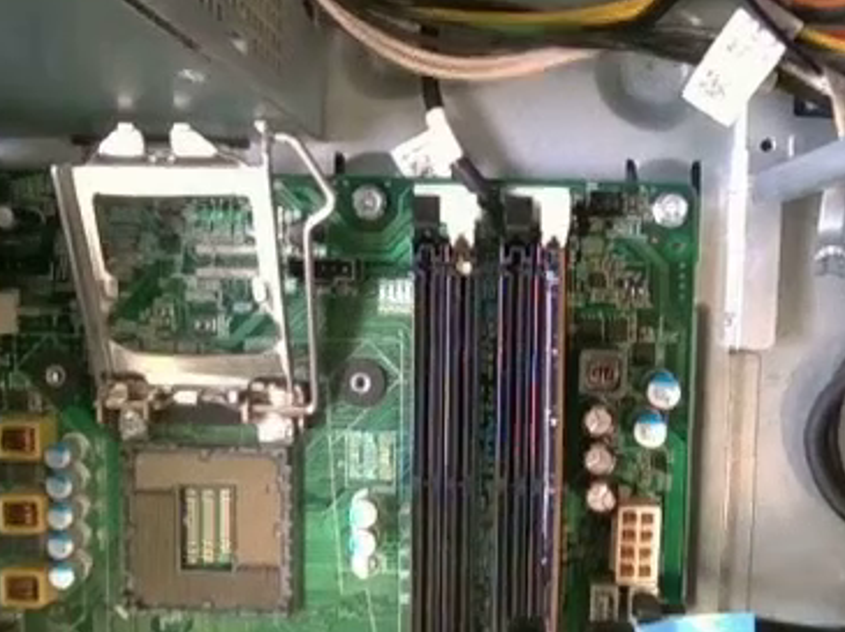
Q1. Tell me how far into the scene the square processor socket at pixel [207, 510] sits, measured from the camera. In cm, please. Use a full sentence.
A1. The depth of the square processor socket at pixel [207, 510] is 22.6 centimeters.

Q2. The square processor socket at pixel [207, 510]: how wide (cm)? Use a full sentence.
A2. Measured across, the square processor socket at pixel [207, 510] comes to 4.0 centimeters.

